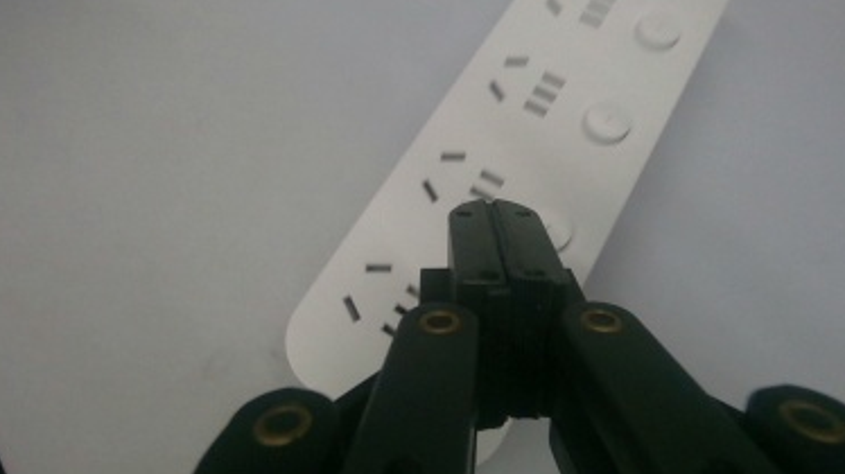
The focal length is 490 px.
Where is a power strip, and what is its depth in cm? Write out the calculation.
Location: (541, 134)
Edges: (434, 115), (606, 236)
Size in the image = sqrt((606 - 434)^2 + (236 - 115)^2) = 210 px
Actual size: about 6.6 cm
Distance from the camera = focal length * actual size / size in the image = 490 * 6.6 / 210 = 15.4 cm
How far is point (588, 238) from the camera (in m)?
0.143
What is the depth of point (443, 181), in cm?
15.2
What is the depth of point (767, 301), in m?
0.165
